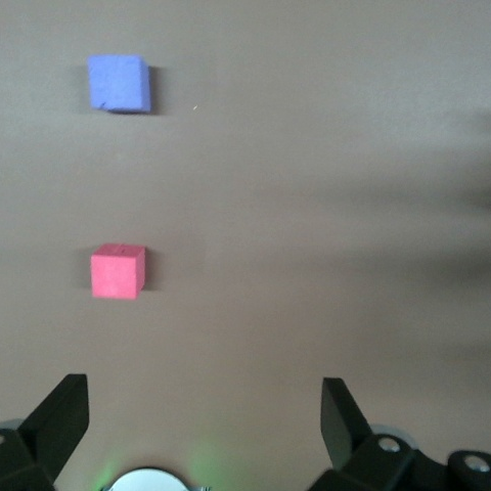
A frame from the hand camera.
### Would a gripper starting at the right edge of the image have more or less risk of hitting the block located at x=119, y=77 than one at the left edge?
less

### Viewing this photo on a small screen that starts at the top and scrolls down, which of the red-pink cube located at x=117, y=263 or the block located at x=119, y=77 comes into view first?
the block

